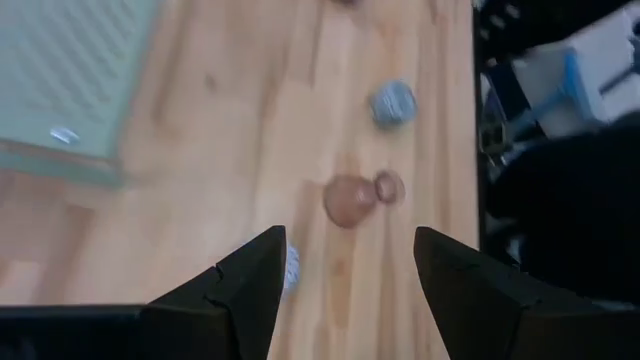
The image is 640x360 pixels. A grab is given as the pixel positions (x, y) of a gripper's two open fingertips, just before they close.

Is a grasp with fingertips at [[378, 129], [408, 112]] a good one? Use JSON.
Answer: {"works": true}

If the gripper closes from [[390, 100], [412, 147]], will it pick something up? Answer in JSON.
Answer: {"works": false, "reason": "finger_hits_object"}

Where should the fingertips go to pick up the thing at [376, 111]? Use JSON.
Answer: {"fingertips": [[373, 86], [401, 132]]}

